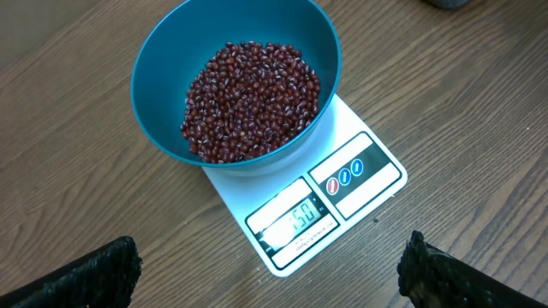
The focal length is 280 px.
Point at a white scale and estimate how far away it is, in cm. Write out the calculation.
Pixel: (301, 199)
Edge pixels: (240, 225), (375, 135)
Size in the image = sqrt((375 - 240)**2 + (225 - 135)**2) = 162 px
Real size ~ 15.2 cm
Depth = focal length * real size / size in the image = 280 * 15.2 / 162 = 26.3 cm
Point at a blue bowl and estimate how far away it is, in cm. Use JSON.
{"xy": [206, 22], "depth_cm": 25.8}
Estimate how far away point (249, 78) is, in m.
0.27
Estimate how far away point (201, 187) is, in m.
0.29
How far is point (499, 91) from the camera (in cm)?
27.8
